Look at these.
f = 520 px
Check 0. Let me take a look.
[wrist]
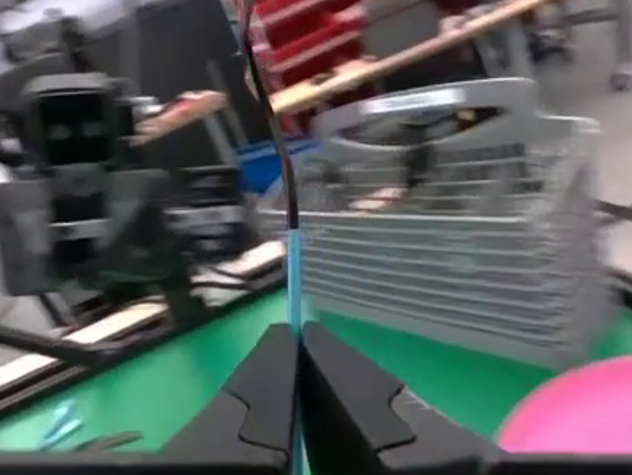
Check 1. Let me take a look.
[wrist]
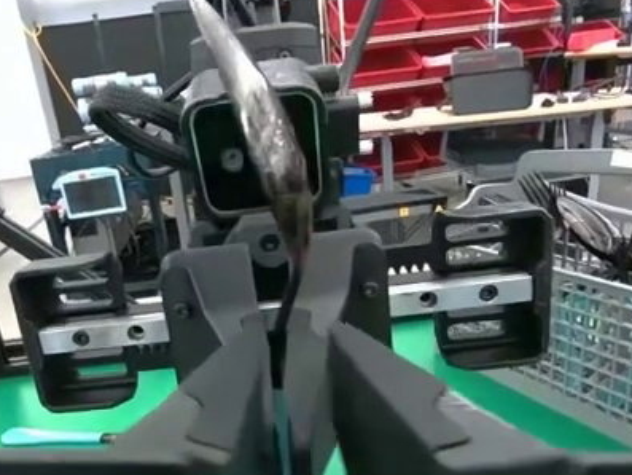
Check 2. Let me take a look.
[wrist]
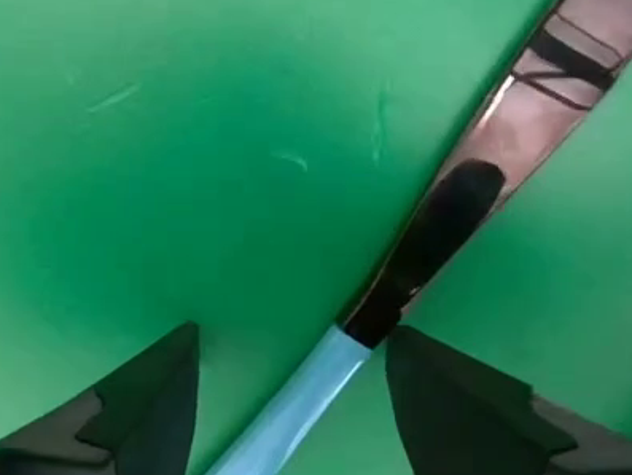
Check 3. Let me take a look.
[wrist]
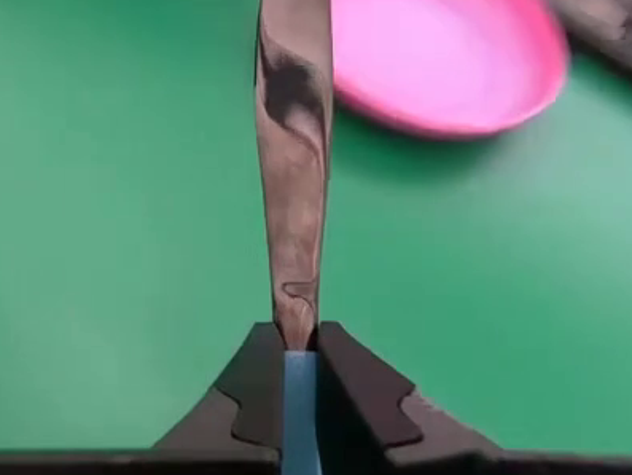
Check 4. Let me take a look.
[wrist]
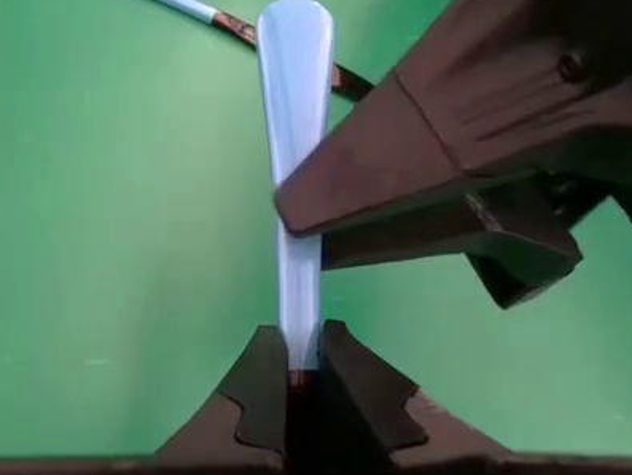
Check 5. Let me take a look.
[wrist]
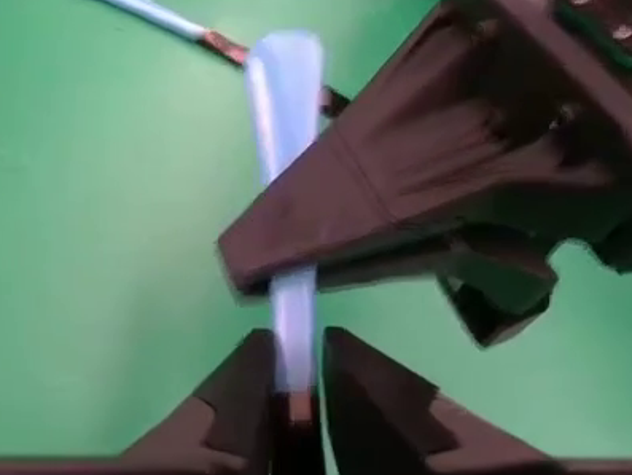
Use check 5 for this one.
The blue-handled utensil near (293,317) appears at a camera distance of 102 millimeters.
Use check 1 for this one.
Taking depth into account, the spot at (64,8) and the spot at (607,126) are 4267 millimeters apart.
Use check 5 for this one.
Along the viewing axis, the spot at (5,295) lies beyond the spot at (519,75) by 75 millimeters.
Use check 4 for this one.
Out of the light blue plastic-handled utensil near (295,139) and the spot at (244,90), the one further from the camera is the spot at (244,90).
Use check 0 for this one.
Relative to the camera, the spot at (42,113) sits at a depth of 268 millimeters.
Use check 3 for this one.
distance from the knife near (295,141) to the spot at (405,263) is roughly 180 millimeters
